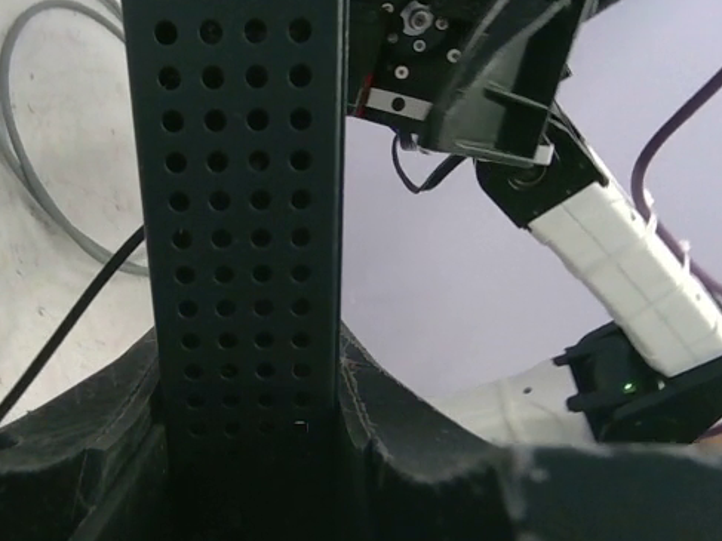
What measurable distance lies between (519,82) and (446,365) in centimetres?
67.6

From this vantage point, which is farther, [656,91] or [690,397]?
[656,91]

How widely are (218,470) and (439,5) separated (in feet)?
0.800

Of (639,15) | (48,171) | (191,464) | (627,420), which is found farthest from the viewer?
(639,15)

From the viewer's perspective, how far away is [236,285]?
0.278 ft

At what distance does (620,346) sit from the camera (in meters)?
0.522

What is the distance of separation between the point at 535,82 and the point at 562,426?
0.339 m

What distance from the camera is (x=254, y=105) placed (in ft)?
0.247

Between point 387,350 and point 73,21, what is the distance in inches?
22.67

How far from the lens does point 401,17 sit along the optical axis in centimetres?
28.5

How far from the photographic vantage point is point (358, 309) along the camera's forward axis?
2.917 feet

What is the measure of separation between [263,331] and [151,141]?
0.096 feet

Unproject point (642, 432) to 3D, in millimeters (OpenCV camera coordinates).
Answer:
(203, 117, 497)

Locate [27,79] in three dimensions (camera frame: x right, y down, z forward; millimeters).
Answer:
(-253, -145, 455)

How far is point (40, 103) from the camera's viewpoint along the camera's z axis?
465mm

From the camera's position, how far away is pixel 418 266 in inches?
33.85

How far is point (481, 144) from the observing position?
251mm

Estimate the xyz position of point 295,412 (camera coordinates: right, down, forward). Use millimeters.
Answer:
(-9, 19, 86)

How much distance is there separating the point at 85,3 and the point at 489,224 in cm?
53.2

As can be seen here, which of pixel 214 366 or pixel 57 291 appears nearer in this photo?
pixel 214 366

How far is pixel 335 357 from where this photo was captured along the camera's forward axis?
9.1cm

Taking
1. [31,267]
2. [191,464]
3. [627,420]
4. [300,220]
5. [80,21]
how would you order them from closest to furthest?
[191,464]
[300,220]
[31,267]
[627,420]
[80,21]

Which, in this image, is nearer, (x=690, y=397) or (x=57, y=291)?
(x=57, y=291)
